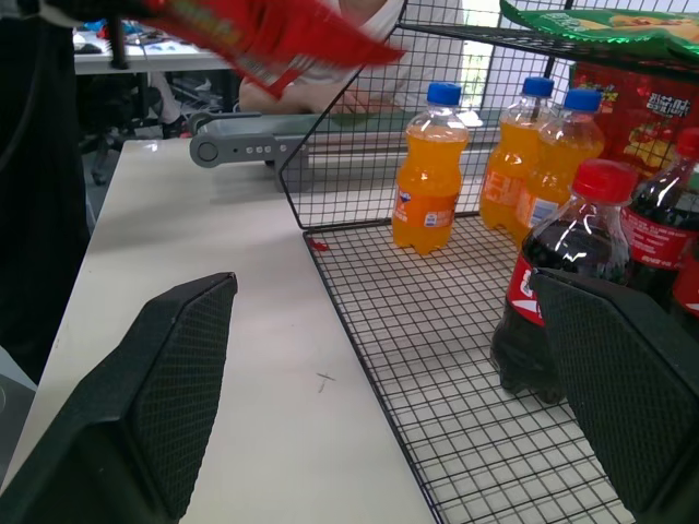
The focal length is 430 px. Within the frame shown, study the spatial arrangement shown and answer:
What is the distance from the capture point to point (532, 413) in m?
0.279

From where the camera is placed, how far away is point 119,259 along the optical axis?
41.2 centimetres

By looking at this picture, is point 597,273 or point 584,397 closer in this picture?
point 584,397

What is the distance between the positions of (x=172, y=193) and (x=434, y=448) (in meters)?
0.438

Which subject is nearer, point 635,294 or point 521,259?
point 635,294

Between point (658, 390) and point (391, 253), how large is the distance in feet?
1.237

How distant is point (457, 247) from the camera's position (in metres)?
0.455

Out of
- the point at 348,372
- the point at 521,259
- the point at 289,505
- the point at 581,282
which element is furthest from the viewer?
the point at 348,372

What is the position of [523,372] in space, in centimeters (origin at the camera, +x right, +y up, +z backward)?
(11.4, -7.4, -27.6)

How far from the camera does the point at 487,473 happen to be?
9.52 inches

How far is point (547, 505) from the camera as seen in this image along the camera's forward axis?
0.744 feet

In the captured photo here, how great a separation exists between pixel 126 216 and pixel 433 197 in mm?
340

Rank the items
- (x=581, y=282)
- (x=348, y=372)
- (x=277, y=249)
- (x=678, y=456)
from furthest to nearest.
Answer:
(x=277, y=249) → (x=348, y=372) → (x=581, y=282) → (x=678, y=456)

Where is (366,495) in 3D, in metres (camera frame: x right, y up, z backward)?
(0.011, -0.127, -0.228)

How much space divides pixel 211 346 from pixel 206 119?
0.549 metres

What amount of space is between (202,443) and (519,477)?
224mm

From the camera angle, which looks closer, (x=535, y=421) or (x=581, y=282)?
(x=581, y=282)

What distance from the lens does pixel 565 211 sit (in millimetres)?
247

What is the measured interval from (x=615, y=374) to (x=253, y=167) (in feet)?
1.939

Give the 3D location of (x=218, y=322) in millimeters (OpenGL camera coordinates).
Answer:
(-26, -13, -88)

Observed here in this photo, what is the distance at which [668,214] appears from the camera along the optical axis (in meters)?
0.292

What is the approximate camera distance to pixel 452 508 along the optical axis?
8.83 inches

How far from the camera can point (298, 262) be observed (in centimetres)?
41.8
